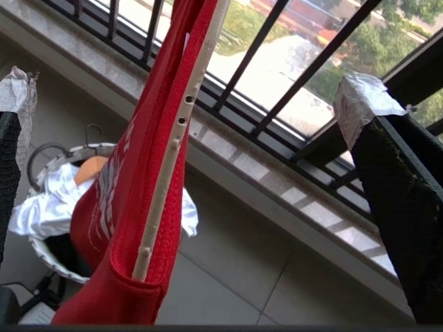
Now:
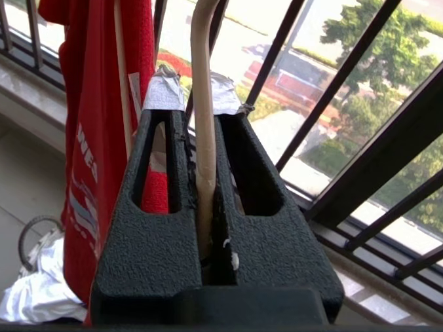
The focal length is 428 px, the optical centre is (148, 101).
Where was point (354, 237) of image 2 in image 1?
[340, 177]
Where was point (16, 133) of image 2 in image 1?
[23, 57]
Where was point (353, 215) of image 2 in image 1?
[343, 156]
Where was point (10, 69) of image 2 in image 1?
out of view
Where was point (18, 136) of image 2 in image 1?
[25, 61]
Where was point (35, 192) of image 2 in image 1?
[42, 115]
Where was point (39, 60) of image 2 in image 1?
out of view
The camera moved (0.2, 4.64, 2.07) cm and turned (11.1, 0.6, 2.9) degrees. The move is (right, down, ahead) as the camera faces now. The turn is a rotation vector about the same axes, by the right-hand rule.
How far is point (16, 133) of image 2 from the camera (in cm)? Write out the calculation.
Match in image 1: (23, 57)
Lens distortion: small
Without the rotation = (23, 57) rotated by (-11.1, -0.6, -2.9) degrees = (18, 147)
Parallax in y = 147 − 133 = 14 px
Pixels from centre = 147 − 101 = 46 px
Depth = (focal length × move down − pixels from centre × move ahead) ÷ parallax = (428 × 4.64 − 46 × 2.07) ÷ 14 = (1985.92 − 95.22) ÷ 14 = 1890.7 ÷ 14 = 135.1 cm
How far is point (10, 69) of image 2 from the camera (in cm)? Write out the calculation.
Match in image 1: out of view, so can't triangulate
Depth by eye ≈ 125.4 cm
